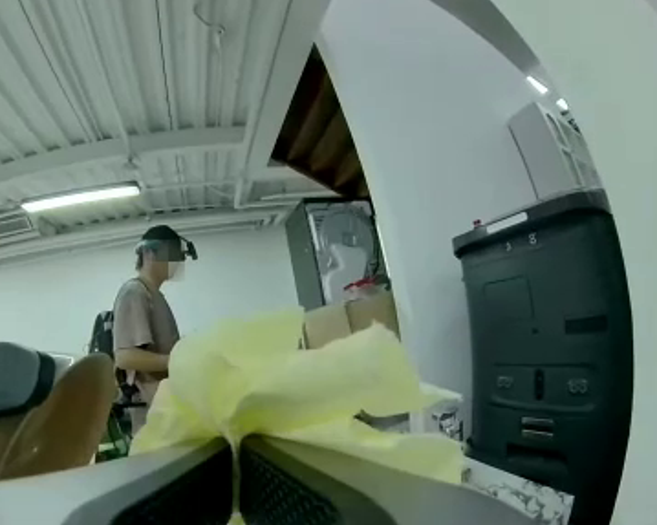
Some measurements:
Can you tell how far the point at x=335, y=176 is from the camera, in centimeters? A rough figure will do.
287
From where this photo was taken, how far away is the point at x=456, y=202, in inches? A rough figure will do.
52
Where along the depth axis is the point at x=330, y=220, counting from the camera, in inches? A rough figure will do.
82
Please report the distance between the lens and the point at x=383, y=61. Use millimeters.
1488
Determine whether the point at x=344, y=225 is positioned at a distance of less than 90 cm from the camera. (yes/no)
no
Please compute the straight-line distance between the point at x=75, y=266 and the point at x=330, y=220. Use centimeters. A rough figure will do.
313
